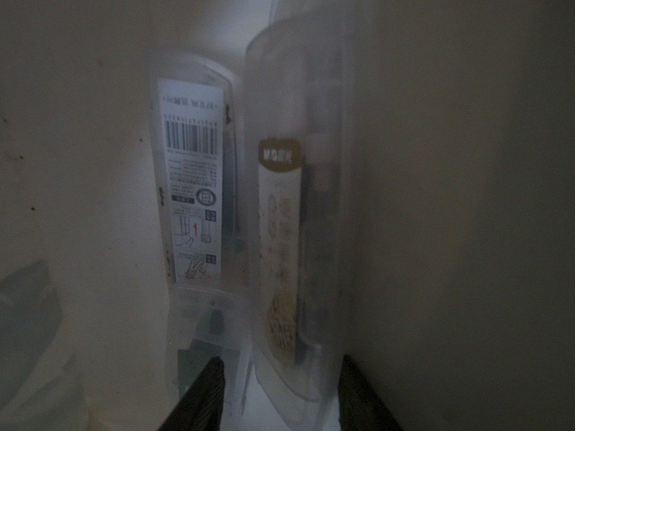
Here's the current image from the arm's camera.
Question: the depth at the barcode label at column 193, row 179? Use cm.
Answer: 9.4 cm.

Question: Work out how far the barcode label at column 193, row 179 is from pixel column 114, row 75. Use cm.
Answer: 4.8 cm.

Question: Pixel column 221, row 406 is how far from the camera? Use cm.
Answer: 8.4 cm.

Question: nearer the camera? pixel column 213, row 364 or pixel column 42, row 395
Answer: Pixel column 213, row 364.

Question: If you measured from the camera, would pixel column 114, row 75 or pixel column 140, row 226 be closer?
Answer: Pixel column 114, row 75.

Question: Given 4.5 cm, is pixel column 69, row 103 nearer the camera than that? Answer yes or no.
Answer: No.

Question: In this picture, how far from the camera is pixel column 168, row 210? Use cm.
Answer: 10.4 cm.

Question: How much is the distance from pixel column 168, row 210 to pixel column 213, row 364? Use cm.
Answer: 6.1 cm.

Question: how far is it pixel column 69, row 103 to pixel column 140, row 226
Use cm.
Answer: 5.4 cm.

